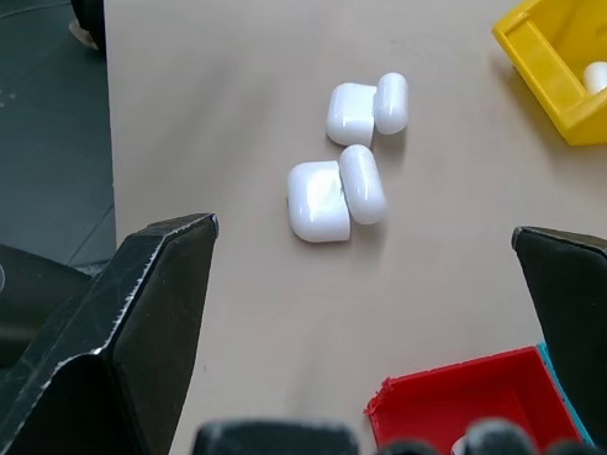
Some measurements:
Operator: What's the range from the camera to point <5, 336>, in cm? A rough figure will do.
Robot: 38
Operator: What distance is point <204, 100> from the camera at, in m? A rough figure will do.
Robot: 0.32
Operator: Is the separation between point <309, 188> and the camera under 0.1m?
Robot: No.
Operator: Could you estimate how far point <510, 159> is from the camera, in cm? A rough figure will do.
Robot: 30
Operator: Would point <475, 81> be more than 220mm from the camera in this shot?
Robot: Yes.
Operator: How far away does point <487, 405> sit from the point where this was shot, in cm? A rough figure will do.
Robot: 21
